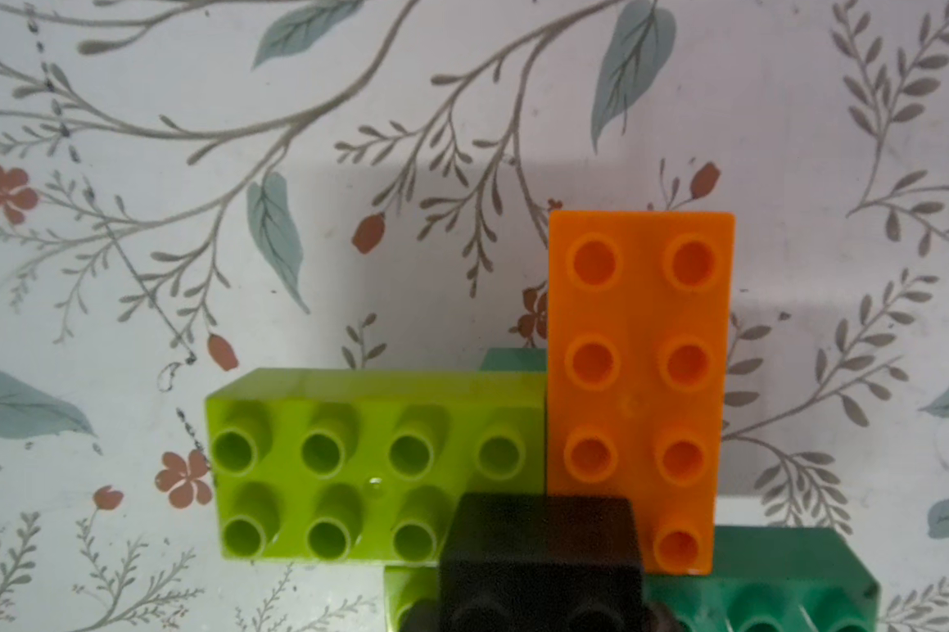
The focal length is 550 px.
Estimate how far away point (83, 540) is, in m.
0.159
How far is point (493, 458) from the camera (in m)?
0.102
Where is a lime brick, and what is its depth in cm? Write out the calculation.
Location: (348, 455)
Opposite edges: (211, 464), (543, 469)
Apparent span = √((543 − 211)² + (469 − 464)²) = 332 px
Actual span ≈ 6.3 cm
Distance from the camera = focal length × actual span ÷ apparent span = 550 × 6.3 ÷ 332 = 10.4 cm
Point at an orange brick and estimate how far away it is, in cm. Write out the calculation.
Location: (638, 268)
Opposite edges: (548, 390), (722, 393)
Apparent span = √((722 − 548)² + (393 − 390)²) = 174 px
Actual span ≈ 3.1 cm
Distance from the camera = focal length × actual span ÷ apparent span = 550 × 3.1 ÷ 174 = 9.8 cm
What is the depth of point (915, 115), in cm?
13.4
